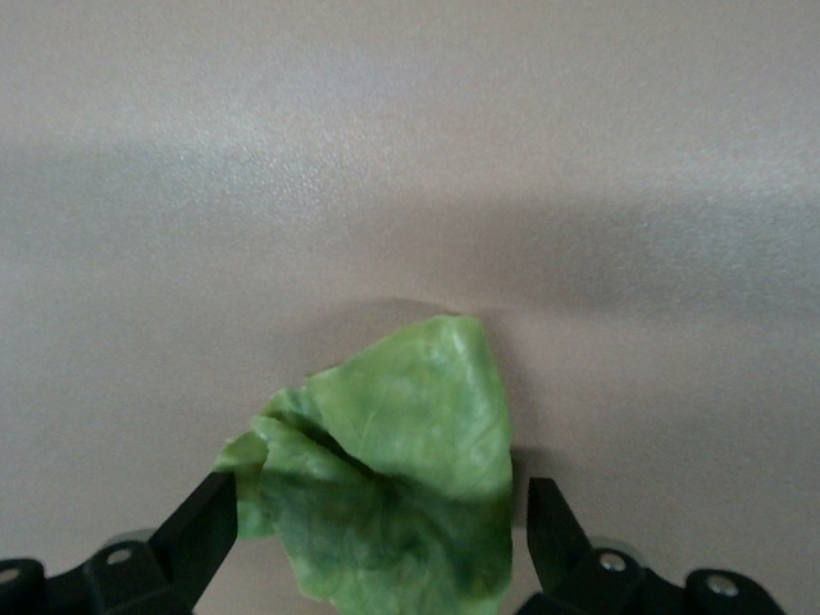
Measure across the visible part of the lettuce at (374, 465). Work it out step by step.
Real size ≈ 8.7 cm
Endpoints: (215, 465), (510, 465)
Size in the image = 510 − 215 = 295 px
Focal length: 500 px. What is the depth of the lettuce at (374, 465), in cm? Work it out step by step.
Distance = focal length × real size ÷ size in the image = 500 × 8.7 ÷ 295 = 14.7 cm
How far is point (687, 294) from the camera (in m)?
0.136
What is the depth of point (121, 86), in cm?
14.2
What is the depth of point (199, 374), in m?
0.157
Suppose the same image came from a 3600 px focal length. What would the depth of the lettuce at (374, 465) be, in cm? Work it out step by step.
Distance = focal length × real size ÷ size in the image = 3600 × 8.7 ÷ 295 = 106.2 cm
